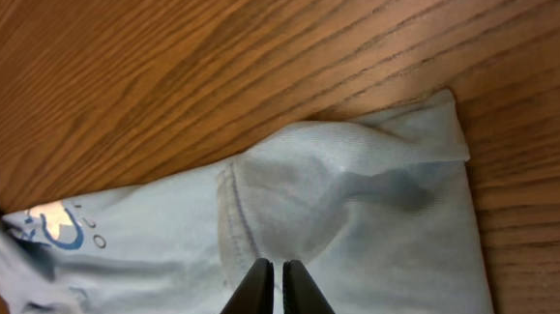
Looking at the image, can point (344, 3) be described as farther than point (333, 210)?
No

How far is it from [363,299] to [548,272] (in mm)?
82

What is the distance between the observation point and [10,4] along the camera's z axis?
243mm

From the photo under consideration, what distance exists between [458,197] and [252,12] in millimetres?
132

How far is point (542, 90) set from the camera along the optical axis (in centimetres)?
11.9

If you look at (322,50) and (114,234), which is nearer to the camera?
(322,50)

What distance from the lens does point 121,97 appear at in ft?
0.71

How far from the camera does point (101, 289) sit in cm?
27.9

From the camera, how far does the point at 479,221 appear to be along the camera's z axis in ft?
0.46

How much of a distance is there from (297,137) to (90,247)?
0.788ft

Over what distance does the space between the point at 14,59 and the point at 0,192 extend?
168 millimetres

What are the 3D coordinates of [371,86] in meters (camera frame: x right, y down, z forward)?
(0.042, -0.033, 0.145)

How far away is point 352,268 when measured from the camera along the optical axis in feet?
0.54

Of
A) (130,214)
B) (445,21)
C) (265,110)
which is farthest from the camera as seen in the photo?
(130,214)

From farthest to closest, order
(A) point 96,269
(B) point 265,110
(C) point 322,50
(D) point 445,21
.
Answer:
(A) point 96,269 > (B) point 265,110 > (C) point 322,50 > (D) point 445,21

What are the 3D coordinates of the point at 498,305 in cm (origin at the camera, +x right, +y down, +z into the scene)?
(10.3, 7.0, 14.7)

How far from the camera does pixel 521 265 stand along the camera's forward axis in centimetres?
13.8

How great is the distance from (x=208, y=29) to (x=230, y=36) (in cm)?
1.5

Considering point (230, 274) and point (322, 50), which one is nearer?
point (322, 50)

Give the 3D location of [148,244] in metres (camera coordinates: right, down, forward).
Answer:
(-0.104, 0.069, 0.245)

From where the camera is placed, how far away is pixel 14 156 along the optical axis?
0.30m

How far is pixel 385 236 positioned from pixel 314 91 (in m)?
0.08

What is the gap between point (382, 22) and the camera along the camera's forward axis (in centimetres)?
13.6
